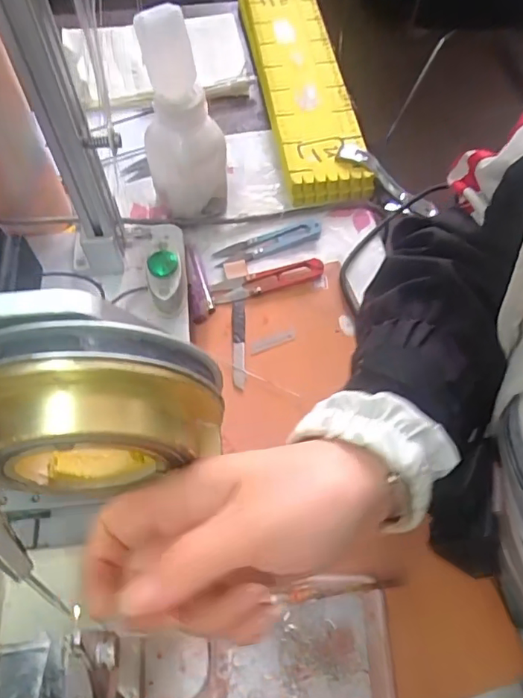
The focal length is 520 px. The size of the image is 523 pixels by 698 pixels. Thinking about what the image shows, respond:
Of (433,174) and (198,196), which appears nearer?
(198,196)

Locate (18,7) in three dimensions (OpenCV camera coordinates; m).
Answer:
(-0.122, -0.171, 0.252)

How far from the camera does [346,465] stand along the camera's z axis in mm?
227

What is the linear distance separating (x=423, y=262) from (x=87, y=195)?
0.780 ft

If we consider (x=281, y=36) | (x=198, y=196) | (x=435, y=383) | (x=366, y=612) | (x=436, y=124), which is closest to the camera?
(x=435, y=383)

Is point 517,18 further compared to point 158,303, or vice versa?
point 517,18

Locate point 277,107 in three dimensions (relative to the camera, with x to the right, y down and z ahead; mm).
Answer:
(16, -249, 527)

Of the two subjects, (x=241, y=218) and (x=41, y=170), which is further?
(x=241, y=218)

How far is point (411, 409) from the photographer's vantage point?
0.798 feet

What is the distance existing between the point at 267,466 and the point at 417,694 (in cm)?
20.5

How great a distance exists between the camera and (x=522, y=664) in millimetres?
325

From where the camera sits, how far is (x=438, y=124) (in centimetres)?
151.7

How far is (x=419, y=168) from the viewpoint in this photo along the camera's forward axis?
1.661m

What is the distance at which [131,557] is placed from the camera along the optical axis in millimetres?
236

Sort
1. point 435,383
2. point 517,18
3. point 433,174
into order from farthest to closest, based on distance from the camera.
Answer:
point 433,174 > point 517,18 > point 435,383

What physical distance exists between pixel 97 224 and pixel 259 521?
0.903ft

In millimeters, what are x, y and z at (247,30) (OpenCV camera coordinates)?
(-17, -371, 591)

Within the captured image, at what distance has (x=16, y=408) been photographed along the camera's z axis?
0.198 metres

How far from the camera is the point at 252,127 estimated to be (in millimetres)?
548

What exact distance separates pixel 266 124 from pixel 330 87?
7.8cm

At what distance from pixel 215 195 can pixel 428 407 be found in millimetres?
293

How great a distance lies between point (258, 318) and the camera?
437 millimetres

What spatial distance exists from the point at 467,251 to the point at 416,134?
4.533 ft
